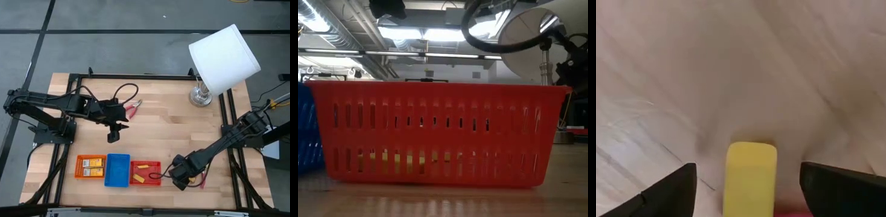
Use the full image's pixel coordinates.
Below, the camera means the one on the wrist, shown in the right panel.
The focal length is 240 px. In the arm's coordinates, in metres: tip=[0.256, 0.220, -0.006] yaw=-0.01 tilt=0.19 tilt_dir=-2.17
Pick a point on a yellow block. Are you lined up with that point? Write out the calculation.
Yellow block: at (749, 200)
Spot straight below the gripper: (751, 173)
Offset right in the picture: about 0.000 m
Offset up in the picture: about -0.003 m
Picture right, in the arm's axes = (cos(yaw), sin(yaw)) = (cos(-0.01), sin(-0.01)) = (1.000, -0.010)
Picture up, in the arm's axes = (-sin(yaw), cos(yaw)) = (0.010, 1.000)
Move = offset right * picture right + offset up * picture up = 0.000 * (1.000, -0.010) + (-0.003) * (0.010, 1.000) = (0.000, -0.003) m
Target = tip + move = (0.256, 0.220) + (0.000, -0.003) = (0.256, 0.217) m
Distance to move = sqrt(0.000^2 + (-0.003)^2) = 0.003 m
Lined up (within 0.02 m)? 0.003 < 0.02, so yes
